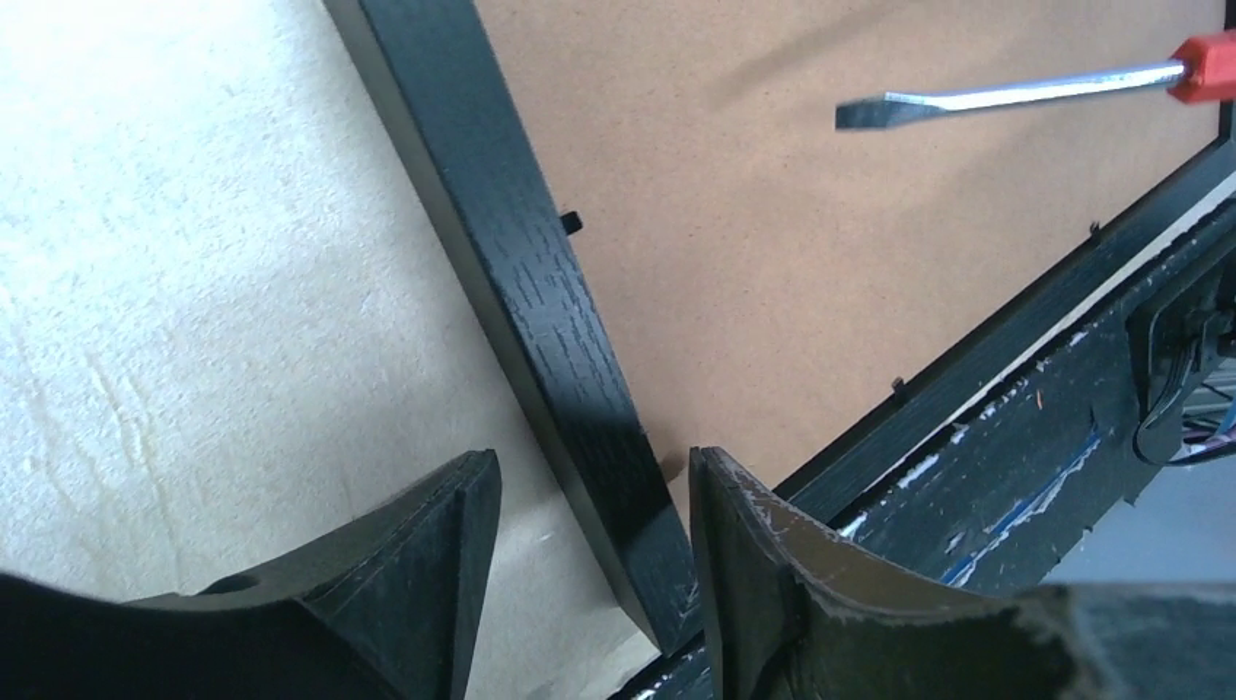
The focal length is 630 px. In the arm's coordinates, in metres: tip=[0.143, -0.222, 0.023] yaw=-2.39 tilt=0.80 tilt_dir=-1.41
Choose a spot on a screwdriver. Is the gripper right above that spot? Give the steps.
Screwdriver: at (1195, 76)
Where the gripper would land: (594, 462)
Gap right in the picture: about 0.083 m
Gap up in the picture: about 0.081 m
Picture right, in the arm's axes = (cos(yaw), sin(yaw)) = (cos(-2.39), sin(-2.39)) = (-0.731, -0.683)
Picture up, in the arm's axes = (-sin(yaw), cos(yaw)) = (0.683, -0.731)
Move = gap right * picture right + gap up * picture up = 0.083 * (-0.731, -0.683) + 0.081 * (0.683, -0.731) = (-0.005, -0.116) m
Goal = tip + move = (0.143, -0.222) + (-0.005, -0.116) = (0.138, -0.338) m
Length of the move = sqrt((-0.005)^2 + (-0.116)^2) = 0.116 m
Lined up (within 0.02 m)? 0.116 >= 0.02, so no
